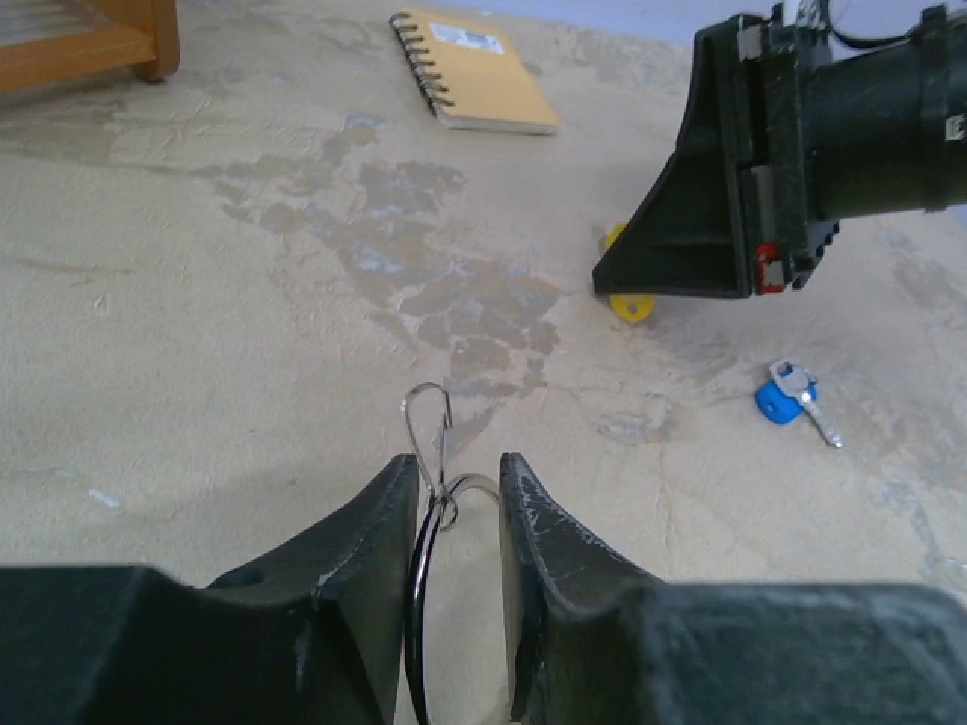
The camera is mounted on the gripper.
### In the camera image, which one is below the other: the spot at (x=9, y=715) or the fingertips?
The spot at (x=9, y=715) appears below the fingertips in the camera image.

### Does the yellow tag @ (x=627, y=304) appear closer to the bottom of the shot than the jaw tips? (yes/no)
No.

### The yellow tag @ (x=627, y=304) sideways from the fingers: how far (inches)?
It's 3.1 in to the right.

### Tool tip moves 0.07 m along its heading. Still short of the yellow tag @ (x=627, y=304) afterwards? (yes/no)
Yes

